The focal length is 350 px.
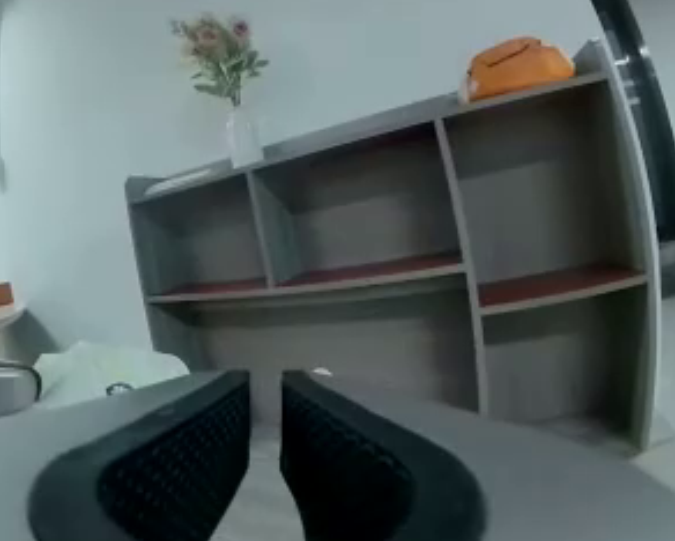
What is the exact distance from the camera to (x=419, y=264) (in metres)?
0.57

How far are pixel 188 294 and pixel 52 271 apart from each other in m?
0.77

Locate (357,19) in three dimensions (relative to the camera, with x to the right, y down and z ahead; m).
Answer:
(0.056, -0.483, 0.577)

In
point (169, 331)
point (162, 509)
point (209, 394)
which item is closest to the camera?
point (162, 509)

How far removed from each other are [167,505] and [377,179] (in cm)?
61.4

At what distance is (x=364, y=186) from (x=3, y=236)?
4.885 ft

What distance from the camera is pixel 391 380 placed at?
70.4 centimetres

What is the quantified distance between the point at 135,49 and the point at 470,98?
34.14 inches

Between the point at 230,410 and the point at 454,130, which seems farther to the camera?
the point at 454,130

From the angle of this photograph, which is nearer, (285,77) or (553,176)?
(553,176)

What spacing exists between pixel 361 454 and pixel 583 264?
0.64 m

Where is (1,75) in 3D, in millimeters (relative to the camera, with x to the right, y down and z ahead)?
(-1463, -808, 932)

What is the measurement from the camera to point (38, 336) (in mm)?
1063

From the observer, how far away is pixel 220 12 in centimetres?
64.2

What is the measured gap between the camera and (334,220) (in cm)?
66.9

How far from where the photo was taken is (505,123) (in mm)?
553

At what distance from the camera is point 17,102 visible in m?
0.91

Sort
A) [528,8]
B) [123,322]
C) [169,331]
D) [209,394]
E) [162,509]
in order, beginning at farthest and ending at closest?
[123,322], [169,331], [528,8], [209,394], [162,509]

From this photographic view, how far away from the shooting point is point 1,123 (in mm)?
965

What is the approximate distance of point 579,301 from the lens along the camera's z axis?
58.3 cm

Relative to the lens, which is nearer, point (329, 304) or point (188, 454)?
point (188, 454)

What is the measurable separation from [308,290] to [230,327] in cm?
29.8

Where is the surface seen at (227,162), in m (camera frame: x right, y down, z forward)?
(-0.238, -0.233, 0.711)
